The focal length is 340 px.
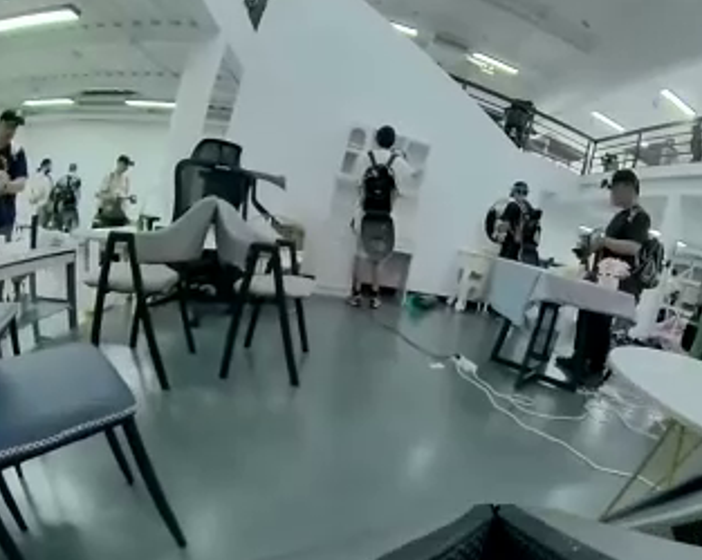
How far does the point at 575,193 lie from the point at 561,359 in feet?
15.890

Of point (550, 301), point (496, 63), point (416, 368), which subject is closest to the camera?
point (550, 301)

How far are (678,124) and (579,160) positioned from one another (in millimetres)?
2296

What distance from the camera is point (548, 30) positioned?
5.448 metres

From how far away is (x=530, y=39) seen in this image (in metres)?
5.992

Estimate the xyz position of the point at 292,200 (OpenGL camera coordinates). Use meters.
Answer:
(-0.687, 0.916, -4.173)

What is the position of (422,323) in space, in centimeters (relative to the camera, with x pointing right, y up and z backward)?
(67.4, -41.7, -323.7)

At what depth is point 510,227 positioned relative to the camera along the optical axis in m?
3.811

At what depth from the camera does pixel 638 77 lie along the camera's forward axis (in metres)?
5.128

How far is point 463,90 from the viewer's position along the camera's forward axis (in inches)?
160.66

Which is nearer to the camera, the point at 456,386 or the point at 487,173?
the point at 456,386

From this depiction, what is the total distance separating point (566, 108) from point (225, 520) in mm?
10677

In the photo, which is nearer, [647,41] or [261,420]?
[261,420]

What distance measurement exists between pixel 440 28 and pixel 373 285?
6.841m

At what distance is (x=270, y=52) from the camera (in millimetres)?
3943

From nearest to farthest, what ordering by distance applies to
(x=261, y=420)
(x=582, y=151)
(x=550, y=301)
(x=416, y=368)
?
(x=261, y=420), (x=550, y=301), (x=416, y=368), (x=582, y=151)

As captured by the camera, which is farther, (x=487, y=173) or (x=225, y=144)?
(x=487, y=173)

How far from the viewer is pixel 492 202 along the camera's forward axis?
14.401ft

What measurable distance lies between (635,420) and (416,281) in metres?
3.201

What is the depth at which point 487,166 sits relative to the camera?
14.089 ft

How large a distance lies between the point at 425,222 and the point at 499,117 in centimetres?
341.2

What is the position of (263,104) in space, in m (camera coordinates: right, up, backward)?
(-1.092, 2.014, -4.025)

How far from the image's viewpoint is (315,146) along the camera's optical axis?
13.351ft
